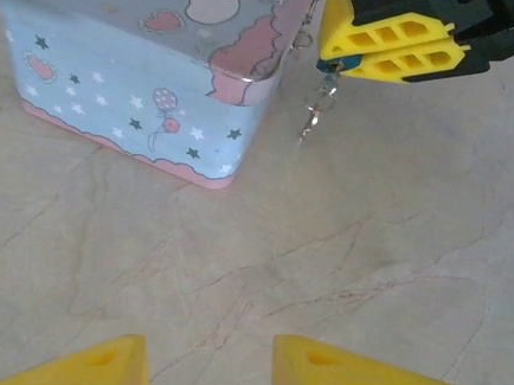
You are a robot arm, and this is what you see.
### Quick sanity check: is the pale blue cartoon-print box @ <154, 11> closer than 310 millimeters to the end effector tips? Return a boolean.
true

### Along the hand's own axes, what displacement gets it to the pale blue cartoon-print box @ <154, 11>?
22 millimeters left / 52 millimeters up / 136 millimeters forward

